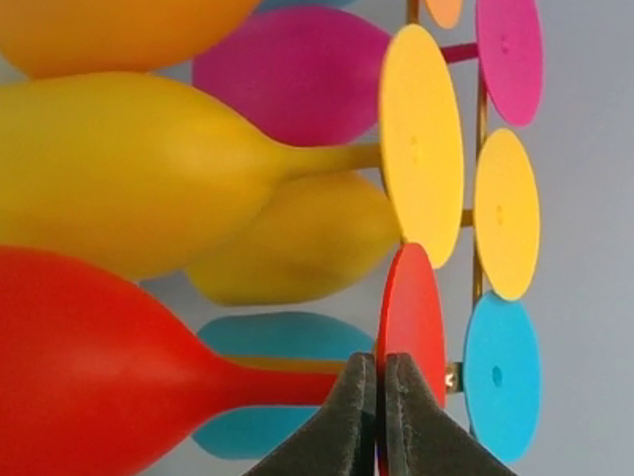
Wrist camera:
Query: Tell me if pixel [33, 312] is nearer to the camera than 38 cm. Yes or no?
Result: Yes.
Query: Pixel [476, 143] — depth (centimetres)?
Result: Approximately 29.2 cm.
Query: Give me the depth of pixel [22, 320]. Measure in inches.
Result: Approximately 6.8 in.
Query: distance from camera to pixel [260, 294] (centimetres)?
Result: Approximately 35.1 cm.
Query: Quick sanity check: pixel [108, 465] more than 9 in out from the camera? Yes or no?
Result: No.
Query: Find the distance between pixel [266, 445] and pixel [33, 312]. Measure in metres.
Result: Approximately 0.197 m.
